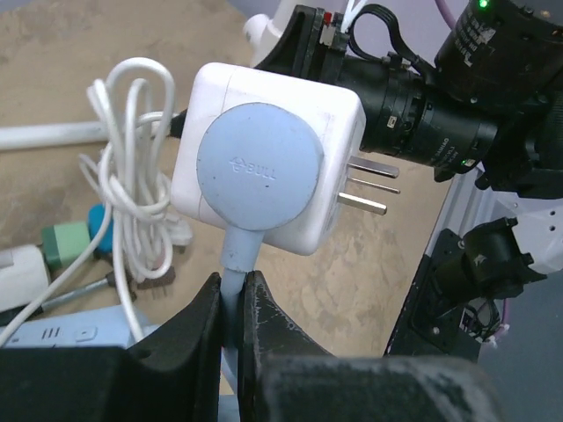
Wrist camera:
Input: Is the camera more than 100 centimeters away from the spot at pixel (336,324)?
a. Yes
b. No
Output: b. No
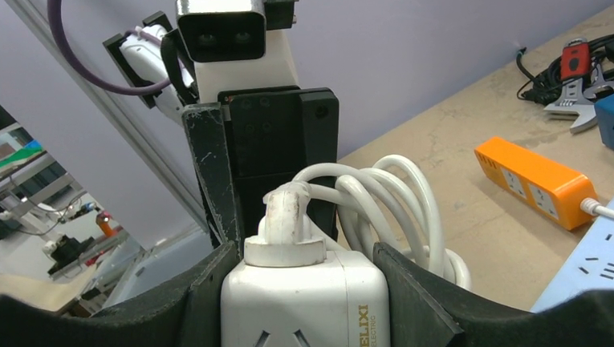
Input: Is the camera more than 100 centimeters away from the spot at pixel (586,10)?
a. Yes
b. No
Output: b. No
